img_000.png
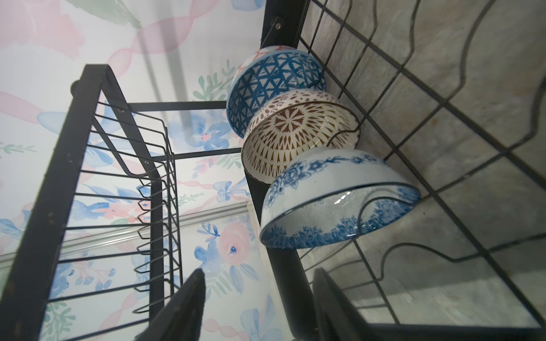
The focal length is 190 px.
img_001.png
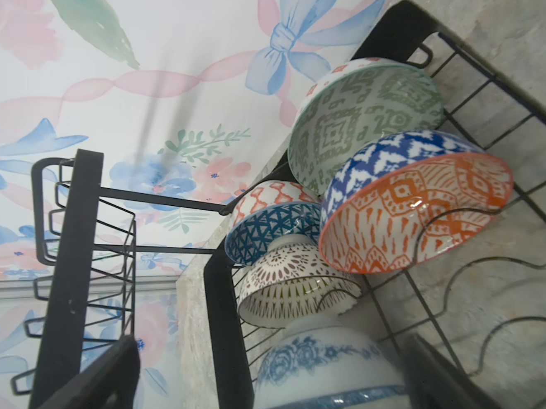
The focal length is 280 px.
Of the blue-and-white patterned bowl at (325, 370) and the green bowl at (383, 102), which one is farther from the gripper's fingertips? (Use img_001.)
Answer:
The green bowl.
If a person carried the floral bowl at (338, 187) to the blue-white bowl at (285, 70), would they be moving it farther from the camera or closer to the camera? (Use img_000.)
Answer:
Farther.
